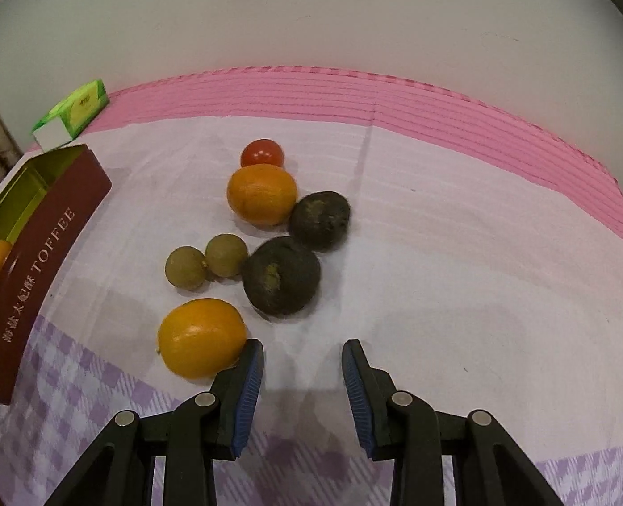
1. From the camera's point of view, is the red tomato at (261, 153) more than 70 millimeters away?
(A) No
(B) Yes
B
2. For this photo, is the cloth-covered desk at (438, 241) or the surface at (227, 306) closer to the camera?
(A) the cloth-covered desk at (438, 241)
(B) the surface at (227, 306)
B
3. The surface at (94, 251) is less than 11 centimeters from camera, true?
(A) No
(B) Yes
A
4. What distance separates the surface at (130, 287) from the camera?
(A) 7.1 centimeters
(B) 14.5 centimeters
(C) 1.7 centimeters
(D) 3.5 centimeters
B
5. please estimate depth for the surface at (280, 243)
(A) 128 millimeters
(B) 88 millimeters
A
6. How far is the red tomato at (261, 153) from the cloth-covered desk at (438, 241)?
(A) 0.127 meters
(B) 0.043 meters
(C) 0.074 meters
A
